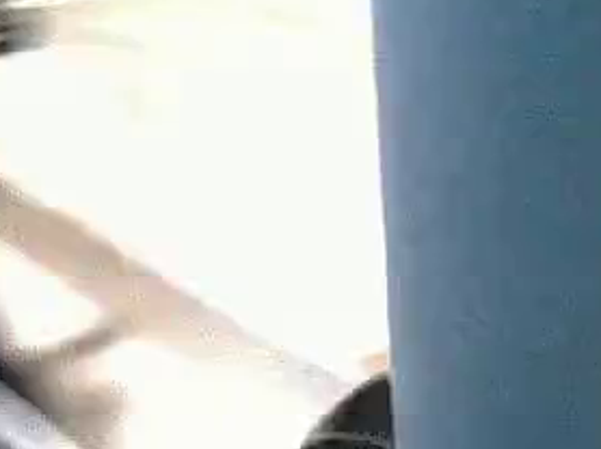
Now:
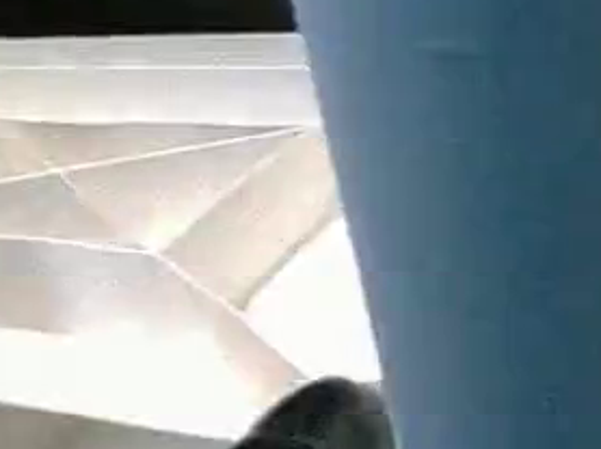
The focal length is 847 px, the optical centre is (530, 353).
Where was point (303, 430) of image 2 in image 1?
on the gripper
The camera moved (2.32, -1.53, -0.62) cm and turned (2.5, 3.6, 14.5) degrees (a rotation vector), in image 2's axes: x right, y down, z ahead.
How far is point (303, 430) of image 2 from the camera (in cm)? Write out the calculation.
In image 1: it moves with the camera, so can't triangulate
Depth ≈ 8.2 cm
